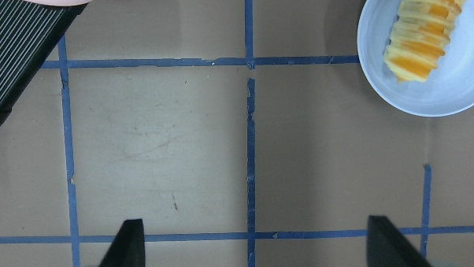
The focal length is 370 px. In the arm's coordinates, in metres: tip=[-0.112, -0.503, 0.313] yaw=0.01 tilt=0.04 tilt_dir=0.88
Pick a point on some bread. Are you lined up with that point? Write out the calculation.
Bread: at (431, 7)
Going straight down, the gripper lands at: (229, 118)
Error right in the image ≈ 0.234 m
Error up in the image ≈ 0.132 m
Image right, in the arm's axes = (cos(yaw), sin(yaw)) = (cos(0.01), sin(0.01)) = (1.000, 0.010)
Image up, in the arm's axes = (-sin(yaw), cos(yaw)) = (-0.010, 1.000)
Move = error right × image right + error up × image up = 0.234 × (1.000, 0.010) + 0.132 × (-0.010, 1.000) = (0.233, 0.134) m
Goal = tip + move = (-0.112, -0.503) + (0.233, 0.134) = (0.121, -0.369) m
Length of the move = √(0.233² + 0.134²) = 0.269 m
Lined up (within 0.02 m)? 0.269 ≥ 0.02, so no
